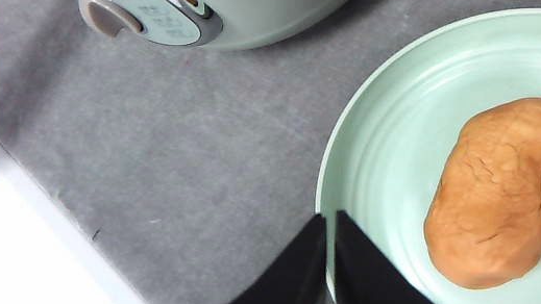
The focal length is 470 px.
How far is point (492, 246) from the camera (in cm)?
19.3
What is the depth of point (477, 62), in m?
0.262
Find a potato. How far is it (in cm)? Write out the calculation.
Position in the image: (513, 166)
Edge pixels: (466, 286), (539, 98)
Apparent size = sqrt((539 - 466)^2 + (286 - 98)^2) = 202 px
Physical size ≈ 8.8 cm
Distance = focal length * physical size / apparent size = 470 * 8.8 / 202 = 20.5 cm
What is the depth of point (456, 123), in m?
0.263
